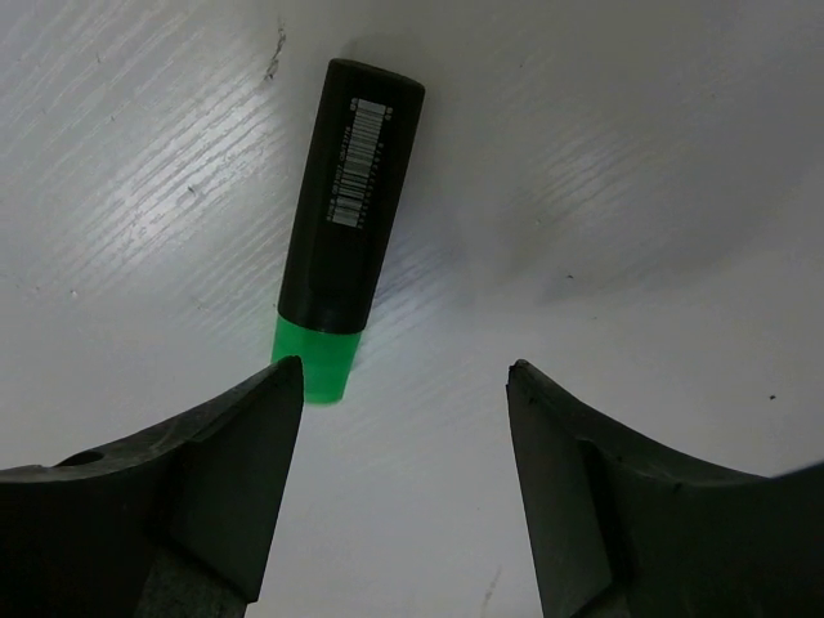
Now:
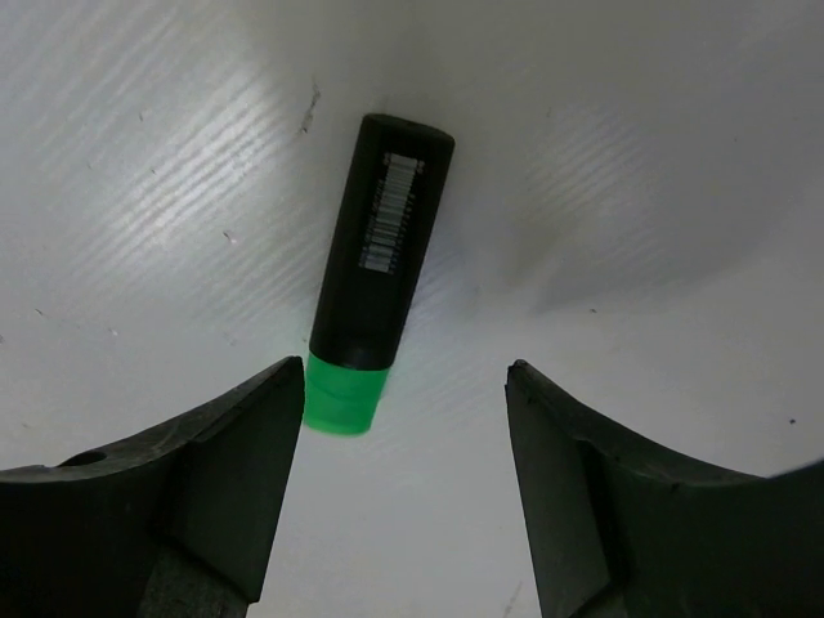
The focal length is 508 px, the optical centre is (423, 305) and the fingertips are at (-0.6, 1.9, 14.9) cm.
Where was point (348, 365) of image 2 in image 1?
[317, 327]
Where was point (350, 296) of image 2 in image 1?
[319, 253]
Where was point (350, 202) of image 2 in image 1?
[317, 152]
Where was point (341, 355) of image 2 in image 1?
[310, 317]
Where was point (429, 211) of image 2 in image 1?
[400, 166]
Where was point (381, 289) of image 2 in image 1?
[350, 244]
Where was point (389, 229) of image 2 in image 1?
[357, 181]
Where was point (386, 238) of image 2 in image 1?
[355, 190]
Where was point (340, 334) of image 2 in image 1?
[309, 293]
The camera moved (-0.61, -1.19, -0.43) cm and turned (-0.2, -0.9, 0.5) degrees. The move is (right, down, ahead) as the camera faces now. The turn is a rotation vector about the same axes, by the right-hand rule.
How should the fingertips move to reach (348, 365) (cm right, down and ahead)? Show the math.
Match in image 1: (317, 327)
Lens distortion: small
Without the rotation = (317, 327) rotated by (0.2, 0.9, -0.5) degrees = (326, 326)
Shift in y = 326 - 365 = -39 px
Pixels from centre = 326 - 305 = 21 px
Depth = (focal length * move down - pixels from centre * move ahead) / shift = (508 * (-1.19) - 21 * (-0.43)) / (-39) = (-604.52 - (-9.03)) / (-39) = -595.49 / (-39) = 15.3 cm
Right of the camera = (x - centre x) * depth / focal length = (348 - 423) * 15.3 / 508 = -2.3 cm
Down from the camera = (y - centre y) * depth / focal length = (365 - 305) * 15.3 / 508 = 1.8 cm
From the fingertips = (right, down, depth) - fingertips = (-2.3, 1.8, 15.3) - (-0.6, 1.9, 14.9) = (-1.7, -0.1, 0.4) cm
Between the fingers? yes
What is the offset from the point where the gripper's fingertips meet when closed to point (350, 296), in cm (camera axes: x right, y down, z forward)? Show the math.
Match in image 1: (319, 253)
Lens distortion: small
Without the rotation = (319, 253) rotated by (0.2, 0.9, -0.5) degrees = (327, 252)
Shift in y = 252 - 296 = -44 px
Pixels from centre = 252 - 305 = -53 px
Depth = (focal length * move down - pixels from centre * move ahead) / shift = (508 * (-1.19) - (-53) * (-0.43)) / (-44) = (-604.52 - 22.79) / (-44) = -627.31 / (-44) = 14.3 cm
Right of the camera = (x - centre x) * depth / focal length = (350 - 423) * 14.3 / 508 = -2.1 cm
Down from the camera = (y - centre y) * depth / focal length = (296 - 305) * 14.3 / 508 = -0.3 cm
From the fingertips = (right, down, depth) - fingertips = (-2.1, -0.3, 14.3) - (-0.6, 1.9, 14.9) = (-1.5, -2.2, -0.6) cm
Between the fingers? no
